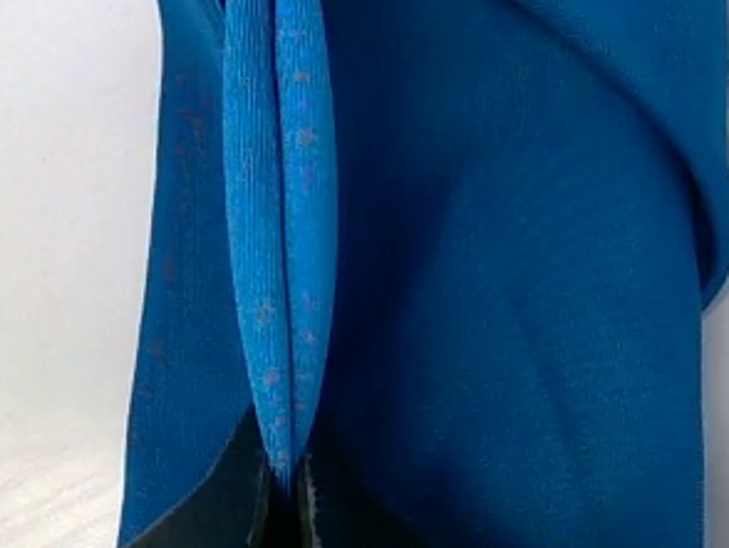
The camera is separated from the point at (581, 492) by 13.0 cm.
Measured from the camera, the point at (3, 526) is 16.3 cm away.
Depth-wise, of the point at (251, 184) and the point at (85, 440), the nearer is the point at (251, 184).
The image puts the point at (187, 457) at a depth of 15.4 cm.
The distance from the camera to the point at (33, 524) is 16.2 cm.
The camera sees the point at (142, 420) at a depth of 16.2 cm.
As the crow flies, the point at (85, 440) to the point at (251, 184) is 6.6 cm.
